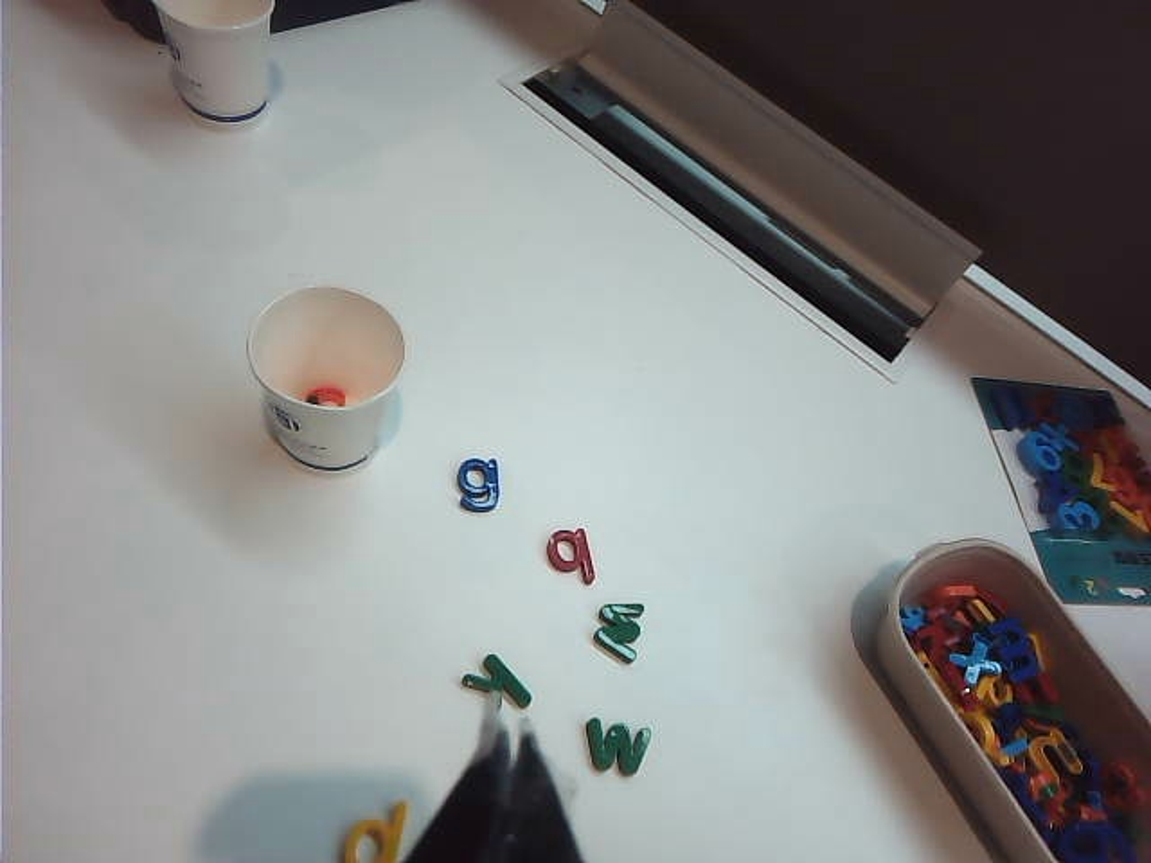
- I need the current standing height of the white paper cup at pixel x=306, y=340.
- Approximately 8.3cm
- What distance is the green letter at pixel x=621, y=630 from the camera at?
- Approximately 43.3cm
